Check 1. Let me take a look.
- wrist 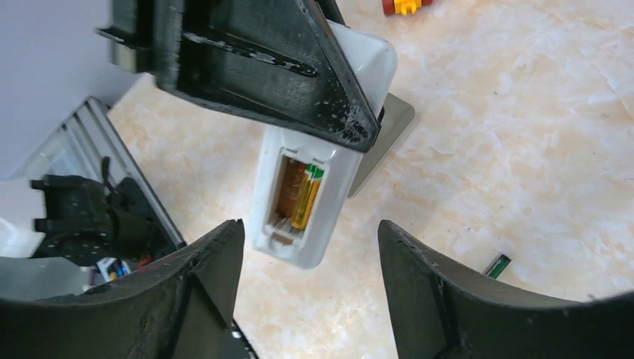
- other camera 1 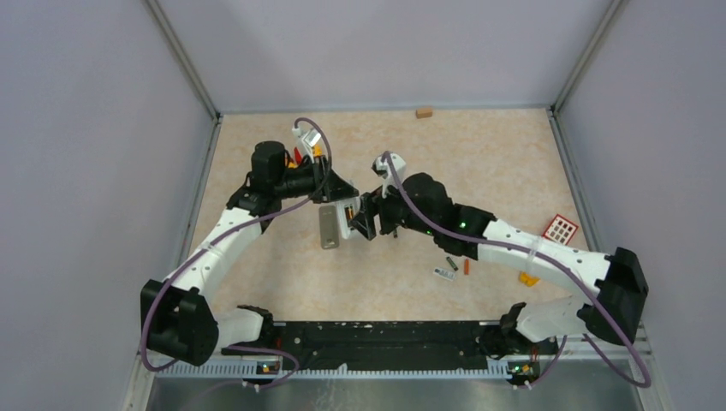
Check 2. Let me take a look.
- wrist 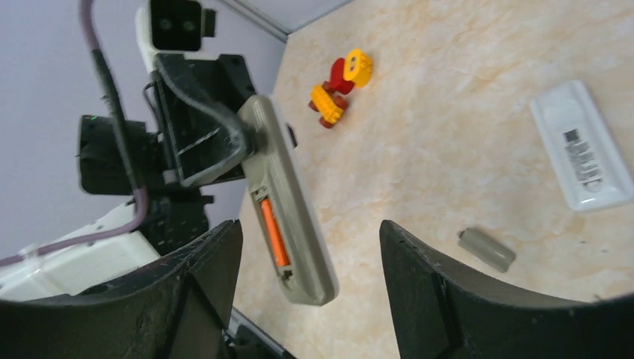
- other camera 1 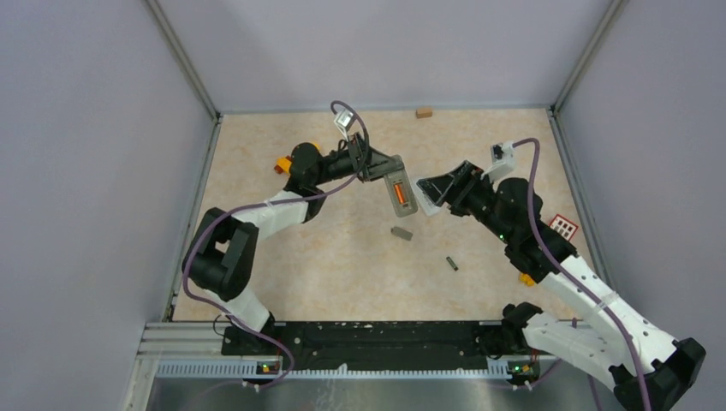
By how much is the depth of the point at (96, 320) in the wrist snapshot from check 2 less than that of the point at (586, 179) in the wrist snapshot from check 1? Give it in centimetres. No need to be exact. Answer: 26 cm
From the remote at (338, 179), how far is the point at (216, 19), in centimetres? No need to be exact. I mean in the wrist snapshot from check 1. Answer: 8 cm
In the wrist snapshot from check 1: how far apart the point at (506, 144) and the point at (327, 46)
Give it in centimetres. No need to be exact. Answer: 30 cm
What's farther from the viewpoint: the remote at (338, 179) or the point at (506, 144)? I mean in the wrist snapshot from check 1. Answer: the point at (506, 144)
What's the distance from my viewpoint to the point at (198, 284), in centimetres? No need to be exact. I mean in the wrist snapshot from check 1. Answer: 9 cm
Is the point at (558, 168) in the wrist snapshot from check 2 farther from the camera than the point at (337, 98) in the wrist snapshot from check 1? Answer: yes
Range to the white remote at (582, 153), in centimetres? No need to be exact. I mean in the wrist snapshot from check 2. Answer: 29 cm
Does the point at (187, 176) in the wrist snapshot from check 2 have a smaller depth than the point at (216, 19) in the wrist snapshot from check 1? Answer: no
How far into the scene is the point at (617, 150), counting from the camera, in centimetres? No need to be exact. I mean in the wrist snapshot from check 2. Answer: 28 cm
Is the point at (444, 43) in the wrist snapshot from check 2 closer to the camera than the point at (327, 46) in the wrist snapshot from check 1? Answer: no
